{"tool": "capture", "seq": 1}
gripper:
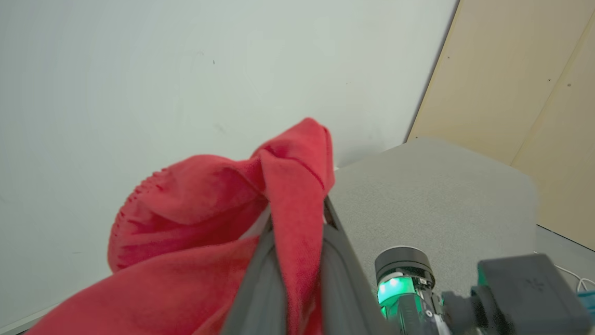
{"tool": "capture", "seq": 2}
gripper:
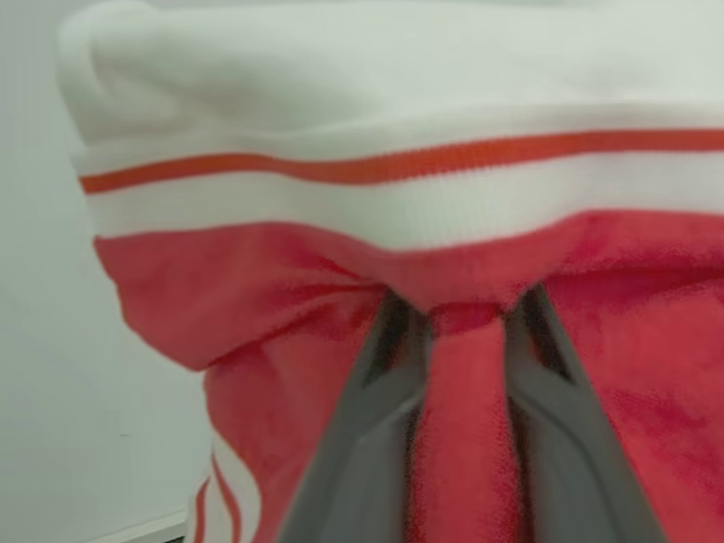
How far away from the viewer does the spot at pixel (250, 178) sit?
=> 104 mm
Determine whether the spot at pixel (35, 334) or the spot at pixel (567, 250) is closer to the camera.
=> the spot at pixel (567, 250)
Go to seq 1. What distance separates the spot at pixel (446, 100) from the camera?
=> 1274 mm
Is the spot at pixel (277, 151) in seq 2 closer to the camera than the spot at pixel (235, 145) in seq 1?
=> yes
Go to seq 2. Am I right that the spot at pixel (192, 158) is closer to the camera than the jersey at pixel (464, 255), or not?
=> no
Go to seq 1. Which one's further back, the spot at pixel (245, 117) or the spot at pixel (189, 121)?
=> the spot at pixel (245, 117)
